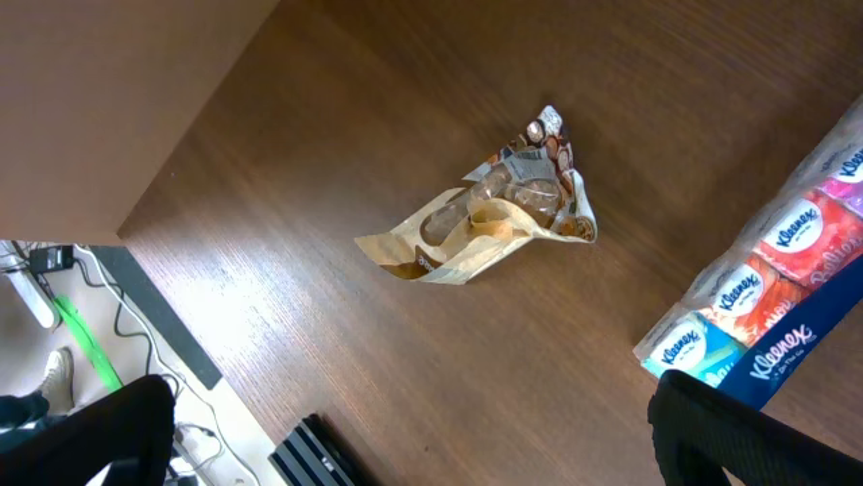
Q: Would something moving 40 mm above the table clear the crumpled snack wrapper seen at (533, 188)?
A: no
